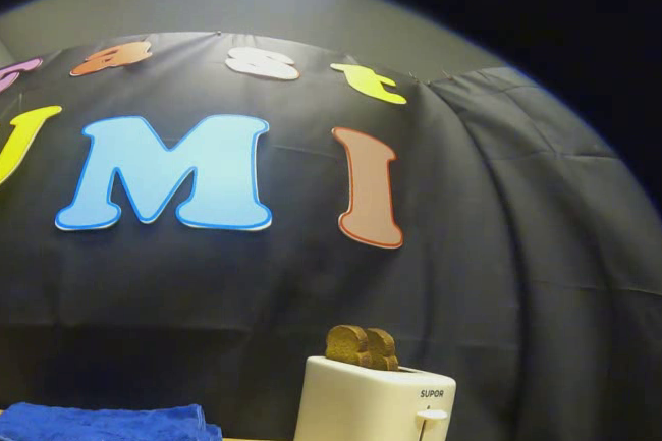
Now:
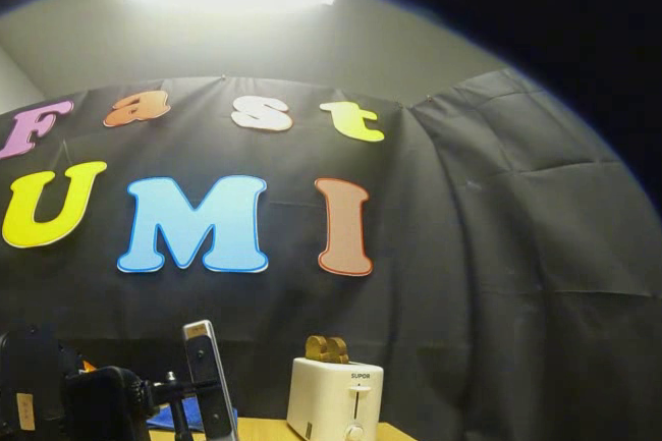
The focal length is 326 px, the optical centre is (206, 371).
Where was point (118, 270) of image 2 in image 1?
[56, 228]
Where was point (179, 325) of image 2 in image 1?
[138, 304]
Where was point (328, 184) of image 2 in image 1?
[348, 135]
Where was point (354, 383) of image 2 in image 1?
[423, 405]
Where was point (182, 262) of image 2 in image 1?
[147, 214]
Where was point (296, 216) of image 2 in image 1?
[308, 167]
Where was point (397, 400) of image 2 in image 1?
hidden
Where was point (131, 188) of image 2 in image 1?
[88, 130]
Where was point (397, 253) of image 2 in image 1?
[430, 226]
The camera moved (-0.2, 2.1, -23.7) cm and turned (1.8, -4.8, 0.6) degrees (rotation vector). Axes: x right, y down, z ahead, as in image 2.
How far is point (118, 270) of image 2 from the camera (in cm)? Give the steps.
In image 1: (56, 228)
Lens distortion: too large to triangulate
Depth ≈ 71.1 cm
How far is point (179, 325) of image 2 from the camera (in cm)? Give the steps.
In image 1: (138, 304)
Lens distortion: too large to triangulate
Depth ≈ 72.5 cm
